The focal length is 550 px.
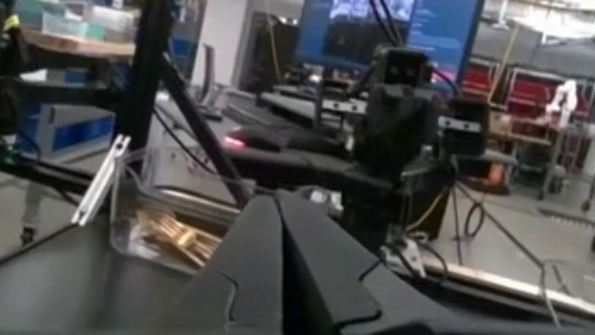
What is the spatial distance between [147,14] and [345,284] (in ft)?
2.394

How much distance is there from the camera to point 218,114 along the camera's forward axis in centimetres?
145.0

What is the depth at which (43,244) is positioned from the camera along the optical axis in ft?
2.015

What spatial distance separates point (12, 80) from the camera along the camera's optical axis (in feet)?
2.616

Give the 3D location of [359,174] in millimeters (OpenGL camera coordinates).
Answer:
(80, -8, -768)

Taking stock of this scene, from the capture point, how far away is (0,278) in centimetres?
50.8

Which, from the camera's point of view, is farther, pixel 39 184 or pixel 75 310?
pixel 39 184

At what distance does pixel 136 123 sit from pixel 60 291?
0.991 ft

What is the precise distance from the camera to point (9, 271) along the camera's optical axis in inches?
20.80

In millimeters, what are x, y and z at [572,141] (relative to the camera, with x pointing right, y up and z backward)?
(2206, 222, -4869)

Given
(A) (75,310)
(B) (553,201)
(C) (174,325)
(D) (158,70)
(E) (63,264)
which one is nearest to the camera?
(C) (174,325)

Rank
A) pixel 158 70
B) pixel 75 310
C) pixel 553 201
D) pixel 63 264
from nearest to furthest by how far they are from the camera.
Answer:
pixel 75 310 → pixel 63 264 → pixel 158 70 → pixel 553 201

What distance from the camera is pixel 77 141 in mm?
2450

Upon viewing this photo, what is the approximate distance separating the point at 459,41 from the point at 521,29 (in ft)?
12.932

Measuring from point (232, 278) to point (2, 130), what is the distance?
0.873 meters

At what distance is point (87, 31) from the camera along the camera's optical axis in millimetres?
2308

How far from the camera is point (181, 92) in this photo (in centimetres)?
75.9

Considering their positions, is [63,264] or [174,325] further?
[63,264]

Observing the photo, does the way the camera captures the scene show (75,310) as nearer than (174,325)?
No

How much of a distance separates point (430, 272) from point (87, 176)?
516 mm

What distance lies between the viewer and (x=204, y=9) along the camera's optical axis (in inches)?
178.29

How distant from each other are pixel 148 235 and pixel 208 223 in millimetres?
79

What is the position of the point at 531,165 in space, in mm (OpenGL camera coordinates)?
(1911, 28, -4933)
